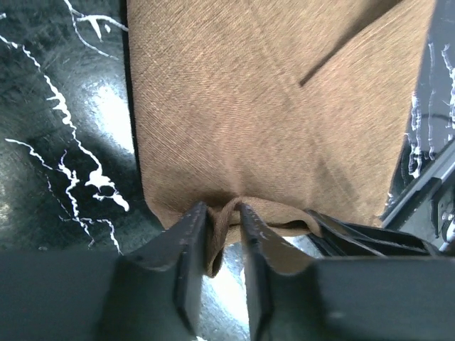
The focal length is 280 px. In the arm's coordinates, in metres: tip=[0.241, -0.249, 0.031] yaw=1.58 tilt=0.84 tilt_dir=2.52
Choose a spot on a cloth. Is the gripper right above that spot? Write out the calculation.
Cloth: pixel (272, 103)
Spot straight below the gripper: (224, 209)
Gap right in the picture ≈ 0.044 m
Gap up in the picture ≈ 0.057 m
Picture right, in the arm's axes = (cos(yaw), sin(yaw)) = (cos(1.58), sin(1.58)) = (-0.009, 1.000)
Picture up, in the arm's axes = (-sin(yaw), cos(yaw)) = (-1.000, -0.009)
Move = gap right × picture right + gap up × picture up = 0.044 × (-0.009, 1.000) + 0.057 × (-1.000, -0.009) = (-0.057, 0.043) m
Goal = tip + move = (0.241, -0.249) + (-0.057, 0.043) = (0.184, -0.206) m
Distance to move = √((-0.057)² + 0.043²) = 0.071 m
Lined up (within 0.02 m)? 0.071 ≥ 0.02, so no
